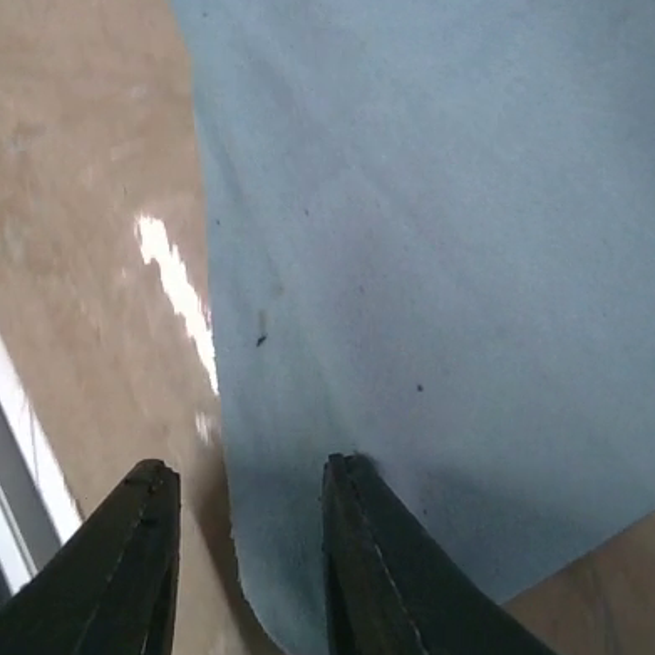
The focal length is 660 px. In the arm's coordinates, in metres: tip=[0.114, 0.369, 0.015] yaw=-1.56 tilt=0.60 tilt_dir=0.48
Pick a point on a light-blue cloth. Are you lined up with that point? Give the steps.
Light-blue cloth: at (491, 87)
Going straight down, the gripper lands at: (263, 487)
Gap right in the picture ≈ 0.034 m
Gap up in the picture ≈ 0.059 m
Picture right, in the arm's axes = (cos(yaw), sin(yaw)) = (cos(-1.56), sin(-1.56)) = (0.011, -1.000)
Picture up, in the arm's axes = (-sin(yaw), cos(yaw)) = (1.000, 0.011)
Move = gap right × picture right + gap up × picture up = 0.034 × (0.011, -1.000) + 0.059 × (1.000, 0.011) = (0.059, -0.033) m
Target = tip + move = (0.114, 0.369) + (0.059, -0.033) = (0.173, 0.336) m
Length of the move = √(0.059² + (-0.033)²) = 0.068 m
Lined up (within 0.02 m)? 0.068 ≥ 0.02, so no
